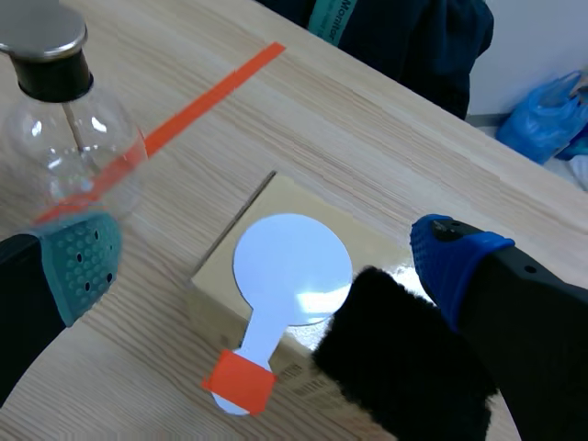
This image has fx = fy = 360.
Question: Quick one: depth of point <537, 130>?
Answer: 1.546 meters

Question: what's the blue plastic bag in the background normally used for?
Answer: it's normally used for carrying or holding things.

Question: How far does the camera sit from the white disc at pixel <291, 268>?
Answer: 0.209 meters

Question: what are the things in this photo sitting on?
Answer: they're on a light wooden table with visible grain.

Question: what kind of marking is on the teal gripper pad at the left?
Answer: rows of small round dots

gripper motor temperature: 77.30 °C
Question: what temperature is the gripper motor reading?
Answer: the gripper motor is reading 77.30 °C.

